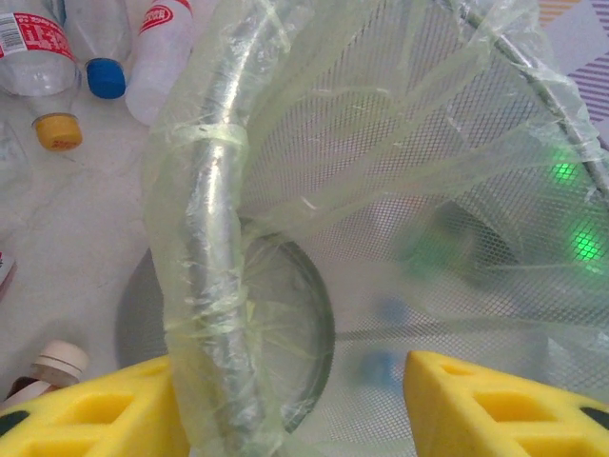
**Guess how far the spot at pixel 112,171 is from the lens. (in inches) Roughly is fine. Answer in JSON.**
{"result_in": 13}

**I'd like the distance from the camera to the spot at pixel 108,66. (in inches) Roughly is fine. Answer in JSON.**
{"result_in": 13}

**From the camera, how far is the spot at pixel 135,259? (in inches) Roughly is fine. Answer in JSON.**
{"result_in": 13}

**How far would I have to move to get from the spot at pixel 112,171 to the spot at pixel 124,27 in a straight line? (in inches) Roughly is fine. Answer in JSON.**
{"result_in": 6}

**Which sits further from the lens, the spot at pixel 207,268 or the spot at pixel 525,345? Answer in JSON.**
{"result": "spot at pixel 525,345"}

